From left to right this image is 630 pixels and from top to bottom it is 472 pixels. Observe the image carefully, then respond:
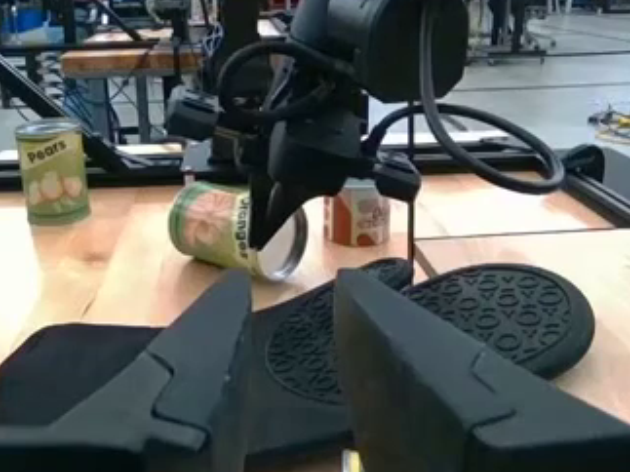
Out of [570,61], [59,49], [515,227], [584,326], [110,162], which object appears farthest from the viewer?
[570,61]

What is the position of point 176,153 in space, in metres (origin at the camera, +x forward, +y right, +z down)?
(0.816, -0.183, -0.109)

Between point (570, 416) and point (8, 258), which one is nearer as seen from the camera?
point (570, 416)

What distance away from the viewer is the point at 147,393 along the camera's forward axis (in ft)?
0.207

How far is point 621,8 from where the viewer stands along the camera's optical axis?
17.427 feet

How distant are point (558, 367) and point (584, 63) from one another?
522.0 centimetres

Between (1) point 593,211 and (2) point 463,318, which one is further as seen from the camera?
(1) point 593,211

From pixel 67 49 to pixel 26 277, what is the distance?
4.632ft

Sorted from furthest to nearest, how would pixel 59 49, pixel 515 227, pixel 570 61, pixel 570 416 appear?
pixel 570 61 → pixel 59 49 → pixel 515 227 → pixel 570 416

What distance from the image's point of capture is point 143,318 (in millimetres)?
464

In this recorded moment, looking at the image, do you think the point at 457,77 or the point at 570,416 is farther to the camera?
the point at 457,77

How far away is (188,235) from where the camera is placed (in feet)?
1.721

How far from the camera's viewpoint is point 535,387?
71mm

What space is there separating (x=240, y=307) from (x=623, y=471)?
0.172 ft

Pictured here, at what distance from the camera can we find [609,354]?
0.360 m

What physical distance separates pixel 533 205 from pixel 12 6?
193.0 centimetres

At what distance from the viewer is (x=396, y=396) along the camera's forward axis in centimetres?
8.4

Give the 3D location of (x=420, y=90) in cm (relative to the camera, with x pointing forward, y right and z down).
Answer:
(33.4, 5.4, -7.6)

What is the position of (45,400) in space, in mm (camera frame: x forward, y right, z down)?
(343, -149, 92)

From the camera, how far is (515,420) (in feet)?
0.209

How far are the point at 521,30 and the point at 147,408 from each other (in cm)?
550.9

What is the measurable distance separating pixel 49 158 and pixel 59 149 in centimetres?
1.4

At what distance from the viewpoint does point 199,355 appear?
0.237 feet
